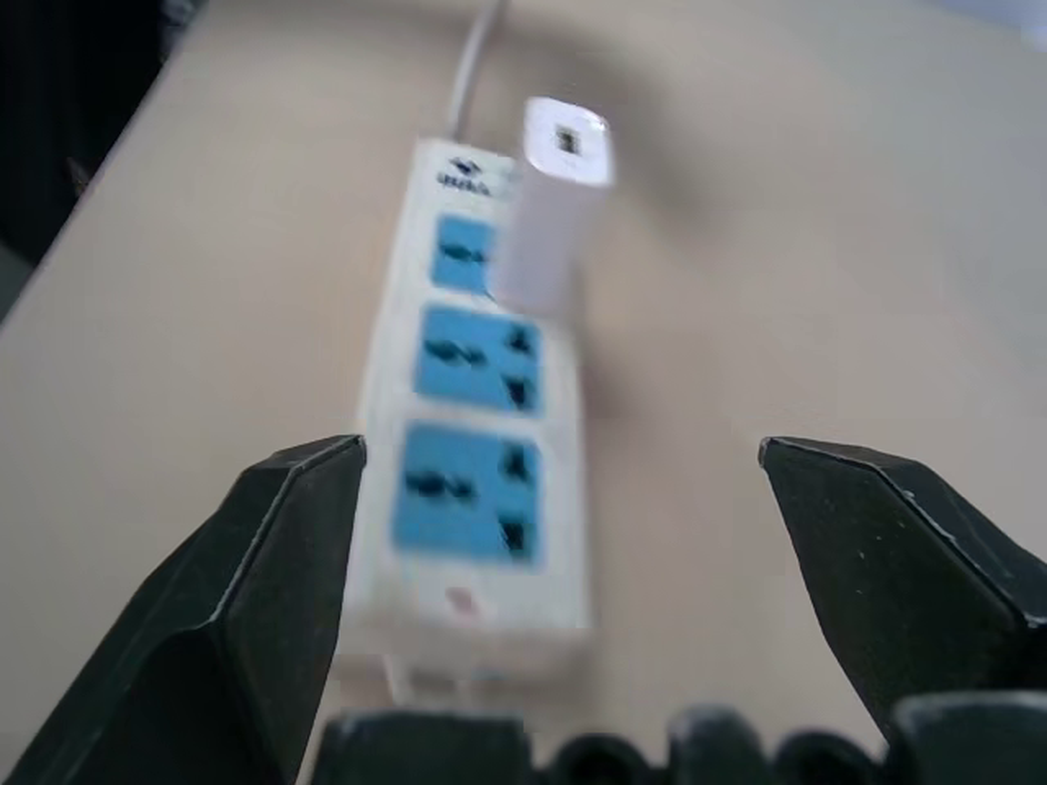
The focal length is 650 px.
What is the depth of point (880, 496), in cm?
7.3
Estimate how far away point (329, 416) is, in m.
0.203
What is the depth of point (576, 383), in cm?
18.4
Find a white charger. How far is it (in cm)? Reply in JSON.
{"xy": [565, 164], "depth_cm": 16.7}
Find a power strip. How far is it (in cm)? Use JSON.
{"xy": [467, 587], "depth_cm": 13.8}
